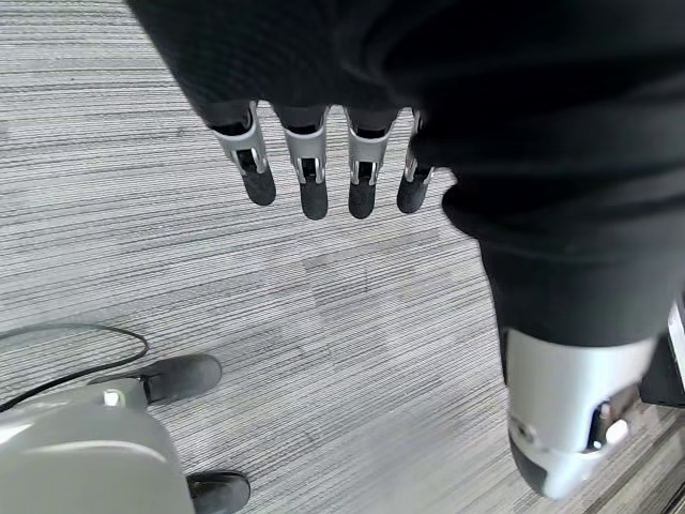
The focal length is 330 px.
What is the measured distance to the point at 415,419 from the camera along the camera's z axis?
0.67 meters

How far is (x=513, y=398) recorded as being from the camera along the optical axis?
88 millimetres

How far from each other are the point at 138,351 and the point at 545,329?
1.866 feet

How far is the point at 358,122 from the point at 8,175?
58.2 cm

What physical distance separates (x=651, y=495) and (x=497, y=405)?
732 millimetres

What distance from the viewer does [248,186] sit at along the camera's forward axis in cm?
16.0

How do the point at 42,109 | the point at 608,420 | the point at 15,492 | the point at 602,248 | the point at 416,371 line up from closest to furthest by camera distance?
the point at 602,248 < the point at 608,420 < the point at 15,492 < the point at 42,109 < the point at 416,371

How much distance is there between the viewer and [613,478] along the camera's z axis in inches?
36.57

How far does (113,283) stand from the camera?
0.50 metres

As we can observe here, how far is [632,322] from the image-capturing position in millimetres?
63

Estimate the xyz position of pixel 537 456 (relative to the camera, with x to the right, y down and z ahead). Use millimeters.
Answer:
(49, 47, 87)

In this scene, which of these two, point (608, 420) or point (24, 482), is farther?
point (24, 482)

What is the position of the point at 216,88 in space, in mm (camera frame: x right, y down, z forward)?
(-28, -40, 72)

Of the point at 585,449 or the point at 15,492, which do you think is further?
the point at 15,492

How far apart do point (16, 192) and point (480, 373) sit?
0.87m

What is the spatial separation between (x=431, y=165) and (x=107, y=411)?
22.4 centimetres

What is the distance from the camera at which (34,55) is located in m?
0.47

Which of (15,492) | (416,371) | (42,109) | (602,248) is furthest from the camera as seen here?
(416,371)

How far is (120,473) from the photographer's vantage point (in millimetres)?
157

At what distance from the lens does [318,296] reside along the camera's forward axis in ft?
2.02

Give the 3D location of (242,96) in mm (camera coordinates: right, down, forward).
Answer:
(-23, -39, 73)

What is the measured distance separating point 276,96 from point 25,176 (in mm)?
597

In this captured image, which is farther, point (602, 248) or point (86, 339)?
point (86, 339)
